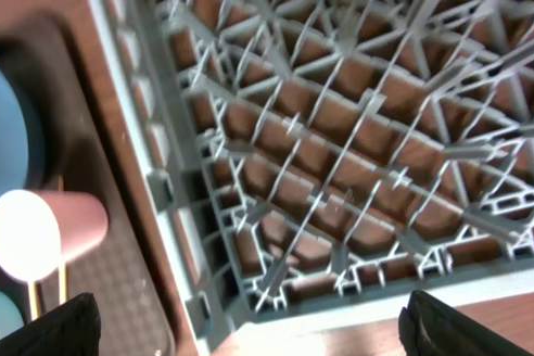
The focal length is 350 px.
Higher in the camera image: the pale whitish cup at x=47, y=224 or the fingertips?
The pale whitish cup at x=47, y=224 is higher in the camera image.

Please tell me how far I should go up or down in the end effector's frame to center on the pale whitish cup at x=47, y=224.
For the arm to point straight at the pale whitish cup at x=47, y=224, its up/down shift in the gripper's frame is 76 millimeters down.

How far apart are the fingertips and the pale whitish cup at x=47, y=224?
Measured from the fingertips, the pale whitish cup at x=47, y=224 is 263 millimeters away.

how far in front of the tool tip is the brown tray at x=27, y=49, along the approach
Along the tool axis, the brown tray at x=27, y=49 sits beyond the tool tip by 338 millimeters.

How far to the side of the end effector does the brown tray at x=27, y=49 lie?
The left/right gap between the gripper fingers and the brown tray at x=27, y=49 measures 240 millimeters to the left.

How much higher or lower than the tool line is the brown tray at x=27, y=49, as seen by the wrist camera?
On the wrist cam picture, the brown tray at x=27, y=49 is away from where the fingers aim, vertically, by 57 millimeters up.

